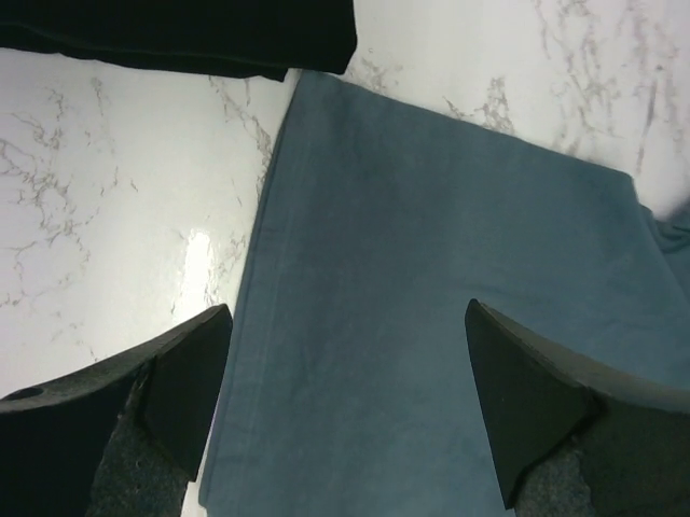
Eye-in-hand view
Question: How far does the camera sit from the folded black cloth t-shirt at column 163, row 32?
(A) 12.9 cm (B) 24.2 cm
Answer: B

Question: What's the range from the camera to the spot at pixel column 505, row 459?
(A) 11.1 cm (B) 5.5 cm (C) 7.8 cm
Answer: A

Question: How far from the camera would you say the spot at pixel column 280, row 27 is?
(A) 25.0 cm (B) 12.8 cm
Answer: A

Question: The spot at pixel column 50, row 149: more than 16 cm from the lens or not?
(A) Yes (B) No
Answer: A

